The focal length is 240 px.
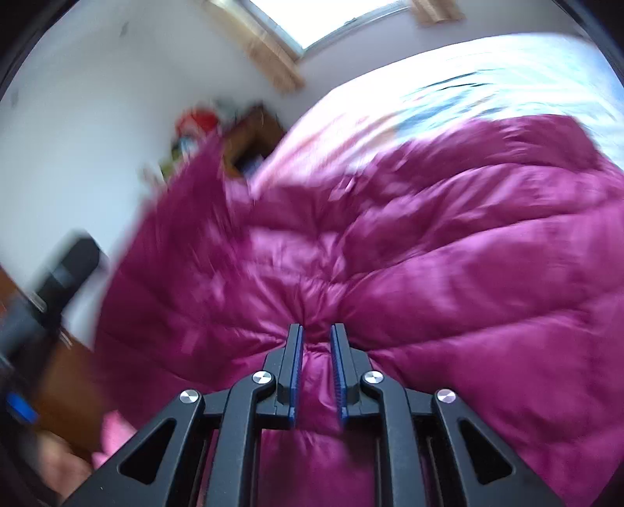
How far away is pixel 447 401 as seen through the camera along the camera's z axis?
6.2cm

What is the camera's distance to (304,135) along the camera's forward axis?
564 mm

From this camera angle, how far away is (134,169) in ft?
4.62

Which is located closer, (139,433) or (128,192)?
(139,433)

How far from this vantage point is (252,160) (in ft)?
6.05

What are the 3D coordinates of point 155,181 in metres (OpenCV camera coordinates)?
(-1.171, -0.632, 1.420)

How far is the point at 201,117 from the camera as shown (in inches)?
64.49

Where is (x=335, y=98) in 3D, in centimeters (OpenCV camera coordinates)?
(7.9, -63.0, 74.0)

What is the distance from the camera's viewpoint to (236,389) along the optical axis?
0.07 m

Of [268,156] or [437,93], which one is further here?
[268,156]

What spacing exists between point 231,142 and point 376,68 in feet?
4.07

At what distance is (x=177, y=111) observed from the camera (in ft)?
5.48

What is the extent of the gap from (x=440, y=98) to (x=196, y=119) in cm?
204.2

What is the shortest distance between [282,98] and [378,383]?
7.335ft

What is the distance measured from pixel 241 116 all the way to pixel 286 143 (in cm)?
142.7

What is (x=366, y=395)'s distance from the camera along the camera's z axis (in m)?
0.07

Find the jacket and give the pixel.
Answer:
(449, 265)

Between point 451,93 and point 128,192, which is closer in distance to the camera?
point 451,93
